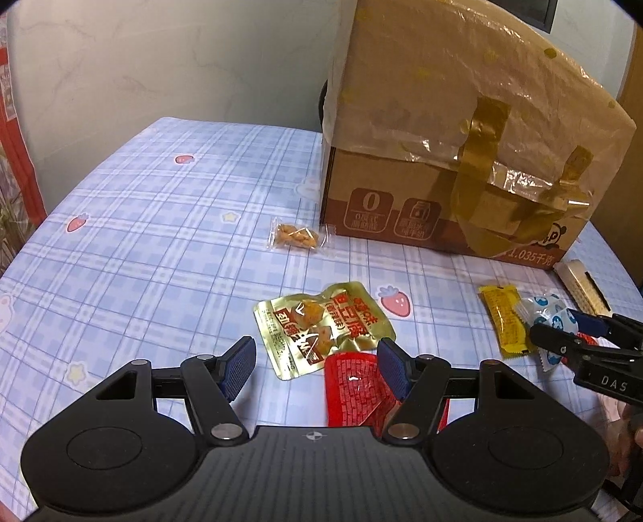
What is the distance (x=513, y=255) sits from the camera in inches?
10.48

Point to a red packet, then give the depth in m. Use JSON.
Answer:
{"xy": [353, 389], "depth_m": 0.166}

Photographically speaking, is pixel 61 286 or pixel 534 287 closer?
pixel 61 286

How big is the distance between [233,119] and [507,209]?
1144mm

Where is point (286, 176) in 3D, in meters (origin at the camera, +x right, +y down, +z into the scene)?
(-0.034, -0.105, 0.331)

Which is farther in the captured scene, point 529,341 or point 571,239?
point 571,239

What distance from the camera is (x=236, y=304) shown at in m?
0.204

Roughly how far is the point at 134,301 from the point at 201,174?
7.26 inches

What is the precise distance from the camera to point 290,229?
24.4 cm

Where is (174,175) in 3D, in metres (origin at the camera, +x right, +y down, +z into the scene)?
(-0.166, -0.109, 0.311)

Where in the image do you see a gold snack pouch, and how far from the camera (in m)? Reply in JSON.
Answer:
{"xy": [321, 329], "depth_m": 0.196}

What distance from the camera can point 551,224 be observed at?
0.221 metres

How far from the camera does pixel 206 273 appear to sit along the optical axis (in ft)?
0.717

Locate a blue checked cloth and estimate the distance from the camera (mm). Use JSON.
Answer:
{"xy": [160, 241], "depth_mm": 236}

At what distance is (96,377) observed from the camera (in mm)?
146

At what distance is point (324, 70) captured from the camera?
1227 millimetres

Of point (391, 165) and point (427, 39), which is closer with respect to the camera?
point (427, 39)

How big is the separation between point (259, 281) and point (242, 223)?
71 millimetres

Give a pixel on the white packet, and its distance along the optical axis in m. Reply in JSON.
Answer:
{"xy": [542, 309], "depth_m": 0.189}

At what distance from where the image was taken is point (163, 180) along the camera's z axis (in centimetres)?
30.2

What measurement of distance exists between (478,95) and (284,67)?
1.207 meters
